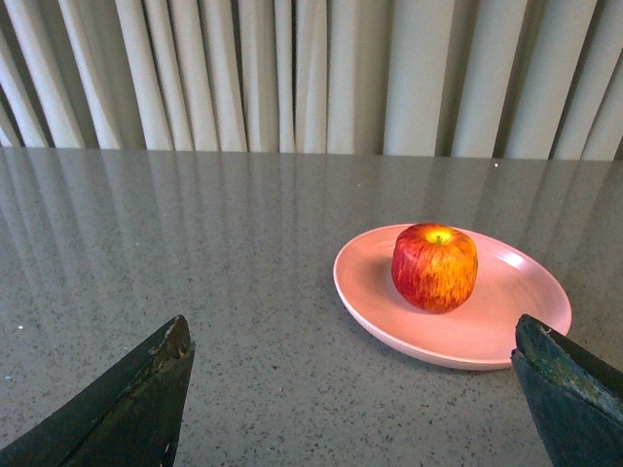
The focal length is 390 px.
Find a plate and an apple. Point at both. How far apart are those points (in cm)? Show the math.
Plate: at (487, 326), depth: about 31.9 cm
Apple: at (435, 268), depth: about 29.6 cm
Difference across the image: about 7.1 cm
Depth difference = 31.9 - 29.6 = 2.3 cm
Distance = sqrt(difference across the image^2 + depth difference^2) = sqrt(7.1^2 + 2.3^2) = 7.5 cm
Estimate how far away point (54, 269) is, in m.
0.39
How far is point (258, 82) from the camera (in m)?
0.66
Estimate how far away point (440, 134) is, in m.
0.73
